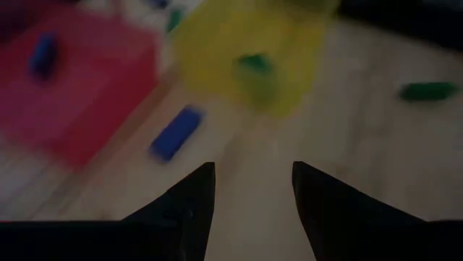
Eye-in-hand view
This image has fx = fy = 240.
If you scanned the image starting at its left edge, which would you reach last, the blue block @ (168, 143) or the pink block @ (65, 112)?
the blue block
After rotating the photo 90 degrees counterclockwise, is the blue block @ (168, 143) higher or lower than the pink block @ (65, 112)?
higher
